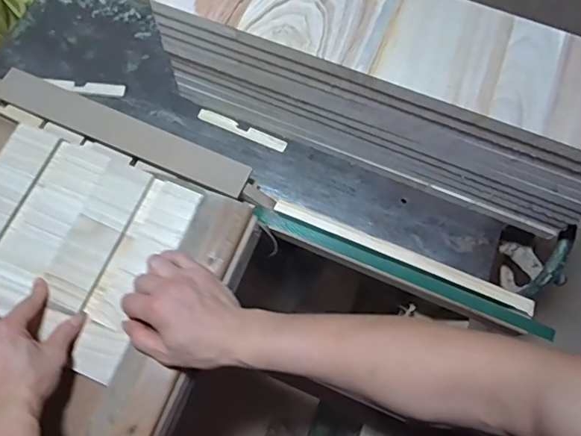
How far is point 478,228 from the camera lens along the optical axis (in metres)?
0.691

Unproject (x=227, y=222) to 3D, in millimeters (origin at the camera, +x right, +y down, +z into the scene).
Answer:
(-75, 5, 561)

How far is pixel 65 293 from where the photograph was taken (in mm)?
563

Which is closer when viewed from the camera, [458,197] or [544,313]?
[458,197]

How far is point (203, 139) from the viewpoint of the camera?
70.0 centimetres

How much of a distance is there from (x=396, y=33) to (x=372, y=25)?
2.8 centimetres

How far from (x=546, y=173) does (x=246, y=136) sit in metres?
0.388

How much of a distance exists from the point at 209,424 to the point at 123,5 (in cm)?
115.6

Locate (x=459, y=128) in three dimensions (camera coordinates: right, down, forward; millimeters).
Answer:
(185, -99, 547)

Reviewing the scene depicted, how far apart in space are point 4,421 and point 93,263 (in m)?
0.204

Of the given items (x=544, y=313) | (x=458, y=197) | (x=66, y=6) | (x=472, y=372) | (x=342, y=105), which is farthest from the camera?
(x=544, y=313)

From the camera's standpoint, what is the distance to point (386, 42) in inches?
21.05

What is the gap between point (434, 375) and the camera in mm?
415

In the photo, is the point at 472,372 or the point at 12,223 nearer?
the point at 472,372

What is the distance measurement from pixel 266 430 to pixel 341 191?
946 mm

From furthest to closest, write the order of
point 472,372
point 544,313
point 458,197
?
1. point 544,313
2. point 458,197
3. point 472,372

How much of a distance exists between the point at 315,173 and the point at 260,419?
0.963 meters

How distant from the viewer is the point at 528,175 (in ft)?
1.927

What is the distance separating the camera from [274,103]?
645mm

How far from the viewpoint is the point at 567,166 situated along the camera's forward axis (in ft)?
1.790

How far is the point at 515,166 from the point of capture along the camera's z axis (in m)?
0.580

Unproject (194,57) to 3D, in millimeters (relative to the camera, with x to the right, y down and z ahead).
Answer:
(-122, -204, 602)

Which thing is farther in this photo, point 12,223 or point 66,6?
point 66,6
